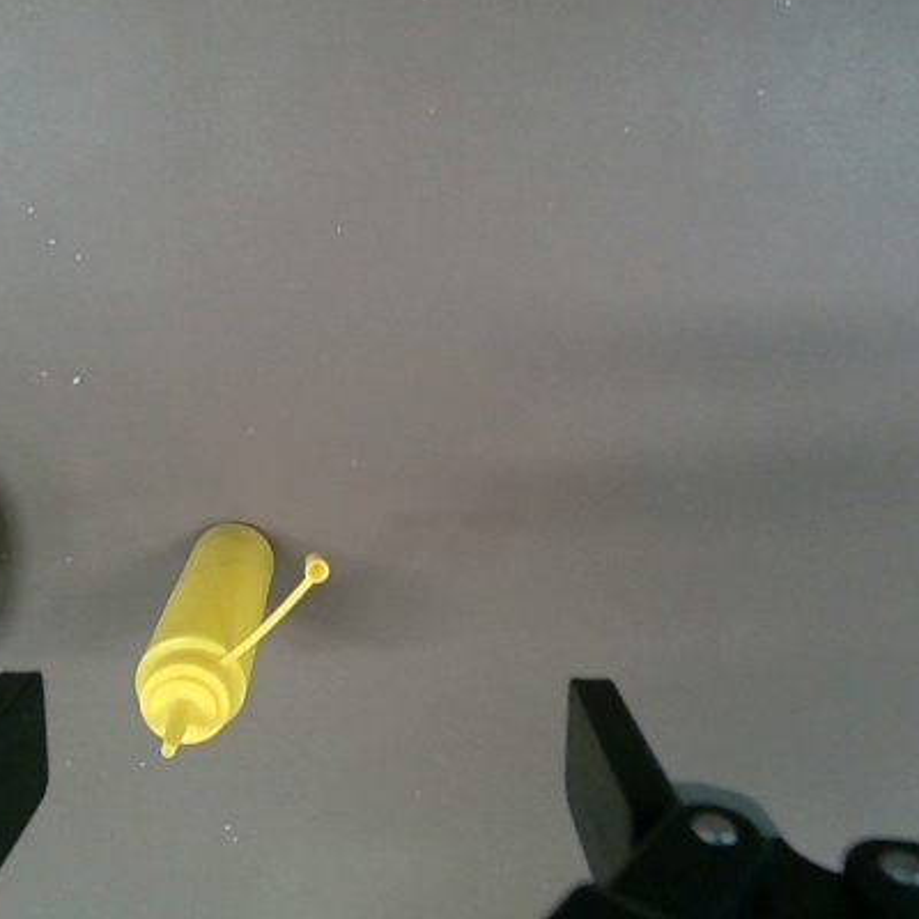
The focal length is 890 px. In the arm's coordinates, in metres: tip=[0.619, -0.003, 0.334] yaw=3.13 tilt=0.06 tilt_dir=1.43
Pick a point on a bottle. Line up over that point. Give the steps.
Bottle: pixel (210, 655)
Where the gripper would land: (352, 375)
Error right in the picture ≈ -0.060 m
Error up in the picture ≈ -0.099 m
Picture right, in the arm's axes = (cos(yaw), sin(yaw)) = (cos(3.13), sin(3.13)) = (-1.000, 0.012)
Picture up, in the arm's axes = (-sin(yaw), cos(yaw)) = (-0.012, -1.000)
Move = error right × picture right + error up × picture up = -0.060 × (-1.000, 0.012) + (-0.099) × (-0.012, -1.000) = (0.061, 0.098) m
Target = tip + move = (0.619, -0.003) + (0.061, 0.098) = (0.680, 0.095) m
Distance to move = √(0.061² + 0.098²) = 0.115 m
Lined up to begin with (within 0.02 m)? 0.115 ≥ 0.02, so no
